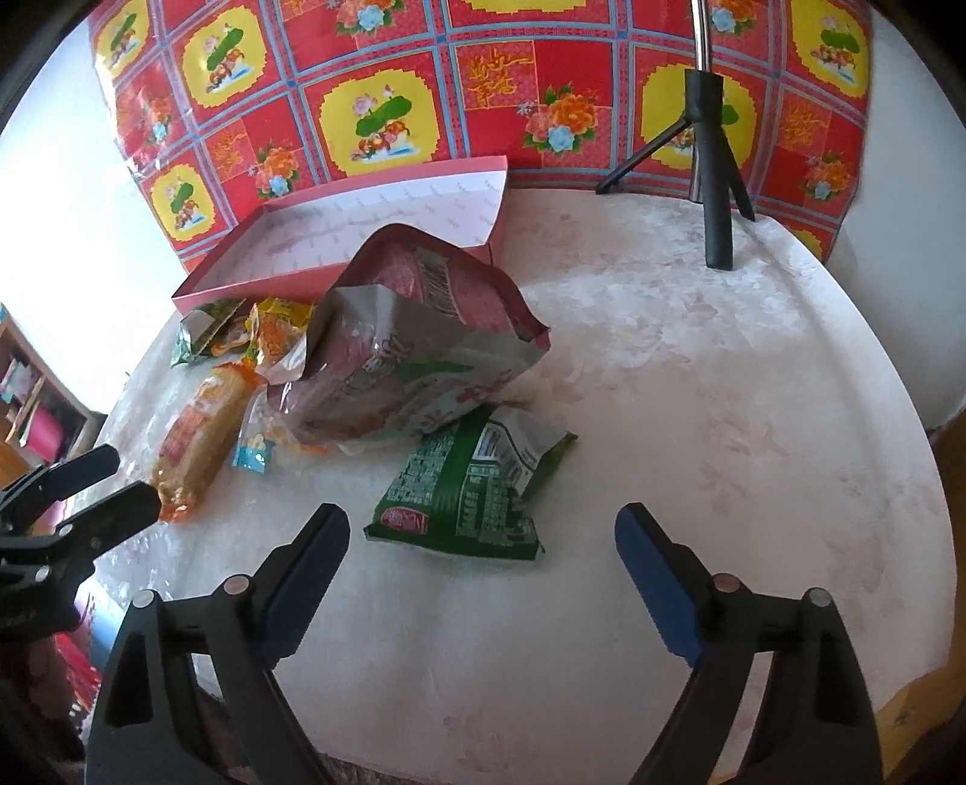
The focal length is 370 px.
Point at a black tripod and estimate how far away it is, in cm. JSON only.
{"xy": [719, 173], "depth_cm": 18.4}
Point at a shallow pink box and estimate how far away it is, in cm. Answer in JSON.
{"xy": [293, 246], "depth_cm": 28.7}
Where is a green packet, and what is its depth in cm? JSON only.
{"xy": [460, 491], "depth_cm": 10.9}
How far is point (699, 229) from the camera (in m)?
0.241
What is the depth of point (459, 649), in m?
0.105
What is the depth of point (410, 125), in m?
0.260
